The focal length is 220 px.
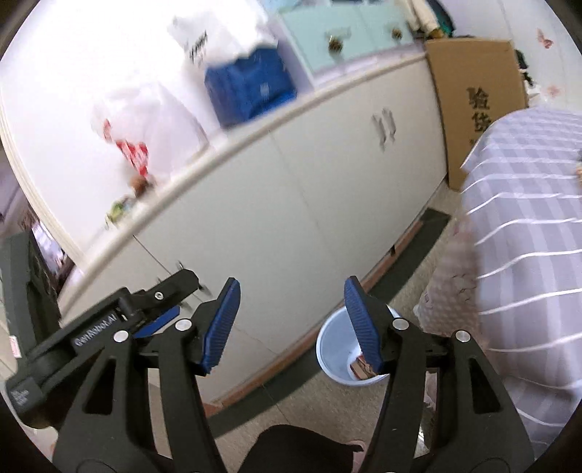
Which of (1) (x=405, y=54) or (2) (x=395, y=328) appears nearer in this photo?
(2) (x=395, y=328)

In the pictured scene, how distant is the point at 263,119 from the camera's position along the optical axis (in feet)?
1.769

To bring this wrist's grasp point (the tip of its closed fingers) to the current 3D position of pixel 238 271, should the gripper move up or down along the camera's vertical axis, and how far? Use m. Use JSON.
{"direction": "down", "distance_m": 0.084}

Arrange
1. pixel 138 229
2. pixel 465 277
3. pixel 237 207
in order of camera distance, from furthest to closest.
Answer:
pixel 237 207 → pixel 138 229 → pixel 465 277

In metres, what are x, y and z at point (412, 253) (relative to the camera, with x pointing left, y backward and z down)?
(-0.555, -0.928, 0.132)

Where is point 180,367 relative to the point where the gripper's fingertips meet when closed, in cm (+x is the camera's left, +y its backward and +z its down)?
(3.6, 7.7, 0.8)

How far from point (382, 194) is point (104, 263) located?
86.8 centimetres

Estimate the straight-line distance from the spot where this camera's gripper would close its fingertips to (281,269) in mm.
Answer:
510

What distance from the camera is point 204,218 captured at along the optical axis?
1.531 ft

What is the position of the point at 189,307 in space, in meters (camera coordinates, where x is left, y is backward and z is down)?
(0.265, -0.506, 0.213)

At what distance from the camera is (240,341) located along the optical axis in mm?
640

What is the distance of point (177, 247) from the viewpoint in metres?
0.450

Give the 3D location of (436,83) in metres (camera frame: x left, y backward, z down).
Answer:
(-0.674, -0.730, -0.663)

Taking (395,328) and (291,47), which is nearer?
(395,328)

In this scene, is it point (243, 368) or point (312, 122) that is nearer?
point (312, 122)

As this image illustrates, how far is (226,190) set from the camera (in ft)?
1.555

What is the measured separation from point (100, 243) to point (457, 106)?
1.426 metres

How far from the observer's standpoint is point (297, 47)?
1.729 feet

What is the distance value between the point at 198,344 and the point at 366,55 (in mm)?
957

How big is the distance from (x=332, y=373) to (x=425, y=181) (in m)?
0.913

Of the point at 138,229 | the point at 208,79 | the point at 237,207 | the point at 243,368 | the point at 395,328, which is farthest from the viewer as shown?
the point at 243,368

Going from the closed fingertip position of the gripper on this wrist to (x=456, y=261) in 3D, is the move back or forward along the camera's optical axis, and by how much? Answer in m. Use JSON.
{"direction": "forward", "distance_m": 0.108}

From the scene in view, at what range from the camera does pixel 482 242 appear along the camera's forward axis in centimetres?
14.1

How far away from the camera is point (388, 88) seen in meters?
0.627

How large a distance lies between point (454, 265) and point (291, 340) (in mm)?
691

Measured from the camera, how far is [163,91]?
44.9cm

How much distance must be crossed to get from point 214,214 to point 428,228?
990 millimetres
